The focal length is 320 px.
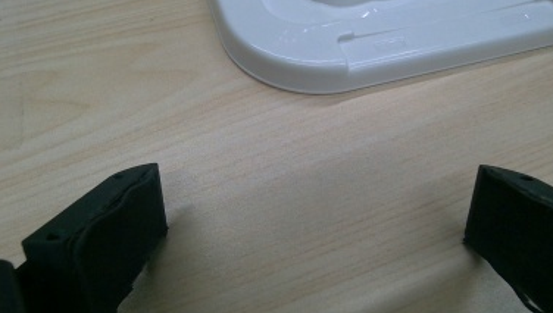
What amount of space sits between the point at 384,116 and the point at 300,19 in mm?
52

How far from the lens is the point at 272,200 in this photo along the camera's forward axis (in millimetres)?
103

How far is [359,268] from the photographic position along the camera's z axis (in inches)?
3.63

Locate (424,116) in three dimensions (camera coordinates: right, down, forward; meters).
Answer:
(0.054, -0.014, 0.115)

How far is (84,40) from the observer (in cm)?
13.9

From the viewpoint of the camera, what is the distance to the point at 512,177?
0.235 feet

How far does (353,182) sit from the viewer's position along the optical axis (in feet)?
0.343

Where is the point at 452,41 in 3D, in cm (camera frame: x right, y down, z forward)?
(6.7, -4.3, 11.9)

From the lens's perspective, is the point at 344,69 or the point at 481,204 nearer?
the point at 481,204

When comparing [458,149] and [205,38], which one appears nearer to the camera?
[458,149]

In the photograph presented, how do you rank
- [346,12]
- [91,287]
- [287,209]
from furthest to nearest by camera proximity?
1. [346,12]
2. [287,209]
3. [91,287]

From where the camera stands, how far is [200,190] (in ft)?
0.346

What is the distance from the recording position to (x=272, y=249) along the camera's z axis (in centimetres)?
9.6

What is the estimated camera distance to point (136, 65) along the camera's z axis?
13.1cm

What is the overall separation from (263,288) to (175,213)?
0.036m

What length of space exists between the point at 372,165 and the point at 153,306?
80 millimetres

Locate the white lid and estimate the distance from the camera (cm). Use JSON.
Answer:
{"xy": [416, 36], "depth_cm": 12.0}

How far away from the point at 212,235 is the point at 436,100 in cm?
9.4
